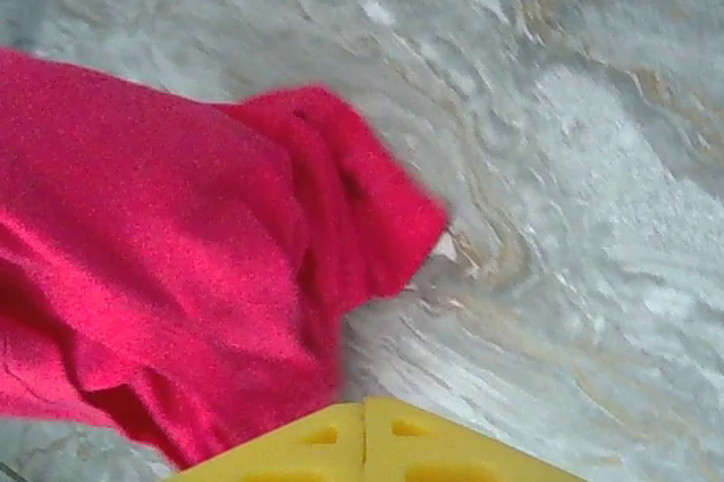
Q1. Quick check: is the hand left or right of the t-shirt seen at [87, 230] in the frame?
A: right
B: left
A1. A

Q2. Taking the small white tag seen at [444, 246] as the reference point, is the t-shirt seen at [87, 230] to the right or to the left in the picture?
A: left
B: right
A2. A

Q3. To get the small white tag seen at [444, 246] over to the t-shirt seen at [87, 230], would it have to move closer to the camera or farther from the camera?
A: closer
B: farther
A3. A

